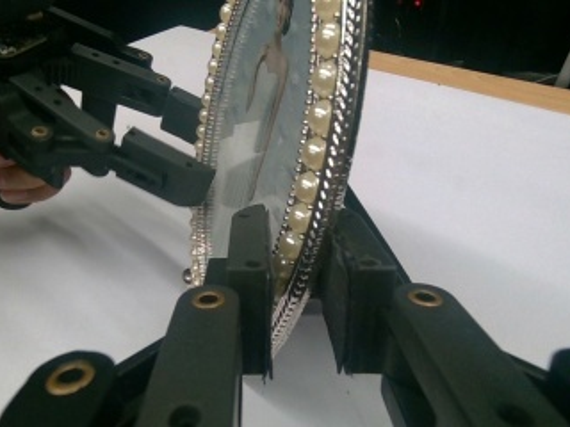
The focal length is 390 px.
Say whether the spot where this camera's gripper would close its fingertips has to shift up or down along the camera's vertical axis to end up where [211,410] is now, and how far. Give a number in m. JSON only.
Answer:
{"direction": "down", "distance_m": 0.017}

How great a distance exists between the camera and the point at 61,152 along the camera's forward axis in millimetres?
154

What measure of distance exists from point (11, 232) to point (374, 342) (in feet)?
0.863

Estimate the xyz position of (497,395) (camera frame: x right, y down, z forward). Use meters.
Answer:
(0.027, 0.023, 0.050)

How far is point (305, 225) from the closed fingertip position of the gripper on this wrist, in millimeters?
25

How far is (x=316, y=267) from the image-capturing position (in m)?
0.091

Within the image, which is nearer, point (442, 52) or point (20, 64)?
point (20, 64)

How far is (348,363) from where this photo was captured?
80 millimetres

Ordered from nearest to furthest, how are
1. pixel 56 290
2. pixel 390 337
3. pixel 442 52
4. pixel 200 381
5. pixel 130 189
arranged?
pixel 200 381 → pixel 390 337 → pixel 56 290 → pixel 130 189 → pixel 442 52

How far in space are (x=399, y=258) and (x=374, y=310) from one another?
0.156m

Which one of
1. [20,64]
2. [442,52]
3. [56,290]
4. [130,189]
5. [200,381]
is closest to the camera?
[200,381]

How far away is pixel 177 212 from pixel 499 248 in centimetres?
19.9

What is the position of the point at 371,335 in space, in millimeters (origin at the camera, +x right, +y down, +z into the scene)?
(17, 24, 78)

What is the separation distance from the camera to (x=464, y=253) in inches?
8.96

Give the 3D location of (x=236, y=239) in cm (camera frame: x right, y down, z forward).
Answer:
(-1.1, 0.6, 8.7)

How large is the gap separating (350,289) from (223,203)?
4.54 inches

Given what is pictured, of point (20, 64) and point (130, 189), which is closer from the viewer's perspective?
point (20, 64)

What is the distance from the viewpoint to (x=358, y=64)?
84mm

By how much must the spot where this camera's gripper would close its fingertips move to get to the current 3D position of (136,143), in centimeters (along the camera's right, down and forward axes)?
(-6.3, -3.6, 4.5)

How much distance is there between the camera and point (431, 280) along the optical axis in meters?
0.214

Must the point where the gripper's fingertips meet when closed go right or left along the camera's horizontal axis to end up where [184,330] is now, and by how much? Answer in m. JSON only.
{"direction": "left", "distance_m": 0.017}

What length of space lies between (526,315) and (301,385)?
116 millimetres

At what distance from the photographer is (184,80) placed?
1.367ft

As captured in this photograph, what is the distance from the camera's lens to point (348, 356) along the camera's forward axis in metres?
0.080

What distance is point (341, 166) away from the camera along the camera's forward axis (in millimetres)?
86

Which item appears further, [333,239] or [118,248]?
[118,248]

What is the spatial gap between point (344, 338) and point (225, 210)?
11.1 centimetres
